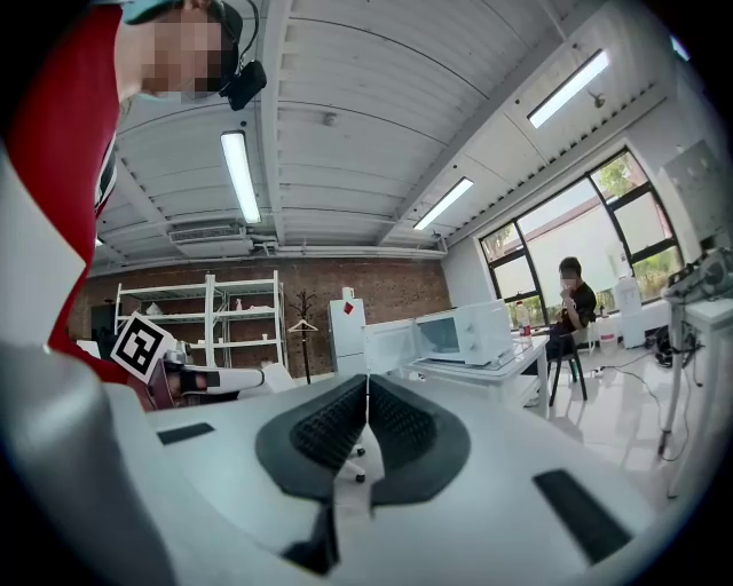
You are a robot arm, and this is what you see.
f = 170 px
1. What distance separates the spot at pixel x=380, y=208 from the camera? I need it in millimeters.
I'd estimate 2645 mm.
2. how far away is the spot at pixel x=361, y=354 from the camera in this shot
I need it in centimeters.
The spot at pixel x=361, y=354 sits about 242.2 cm away.
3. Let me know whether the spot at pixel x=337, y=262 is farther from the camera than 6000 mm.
No.
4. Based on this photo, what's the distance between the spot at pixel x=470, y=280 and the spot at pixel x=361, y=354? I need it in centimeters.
Roughly 285.8 cm.
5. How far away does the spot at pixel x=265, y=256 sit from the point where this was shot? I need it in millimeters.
Somewhere near 2777 mm.
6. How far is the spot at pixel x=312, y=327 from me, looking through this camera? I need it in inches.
97.2 in, roughly.
